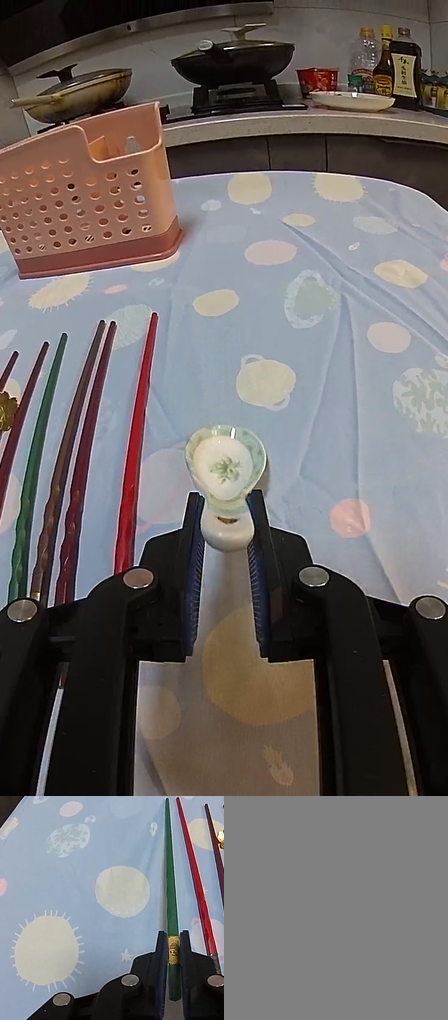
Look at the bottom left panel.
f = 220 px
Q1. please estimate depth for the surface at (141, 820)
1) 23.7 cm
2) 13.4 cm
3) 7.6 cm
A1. 1

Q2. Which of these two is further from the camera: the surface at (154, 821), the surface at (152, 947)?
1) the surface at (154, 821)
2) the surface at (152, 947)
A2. 1

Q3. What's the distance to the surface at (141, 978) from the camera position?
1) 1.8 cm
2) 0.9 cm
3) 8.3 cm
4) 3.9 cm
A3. 3

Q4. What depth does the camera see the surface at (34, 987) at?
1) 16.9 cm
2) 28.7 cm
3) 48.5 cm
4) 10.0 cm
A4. 1

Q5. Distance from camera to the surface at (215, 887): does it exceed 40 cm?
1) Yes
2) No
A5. 2

